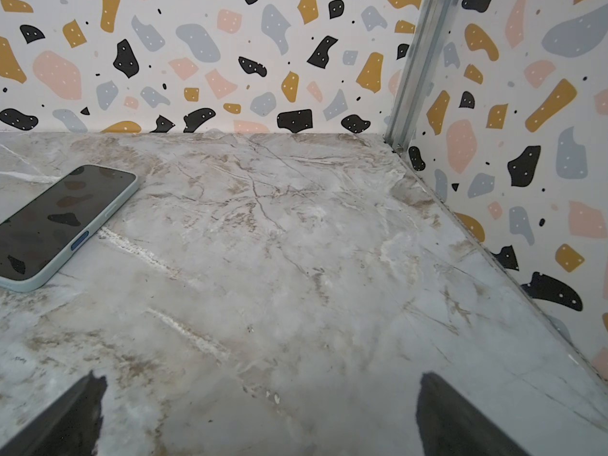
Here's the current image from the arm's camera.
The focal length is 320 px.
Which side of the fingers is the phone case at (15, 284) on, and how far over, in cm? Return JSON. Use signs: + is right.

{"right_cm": -17.4}

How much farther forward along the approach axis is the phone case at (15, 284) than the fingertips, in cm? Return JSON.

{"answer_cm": 12.5}

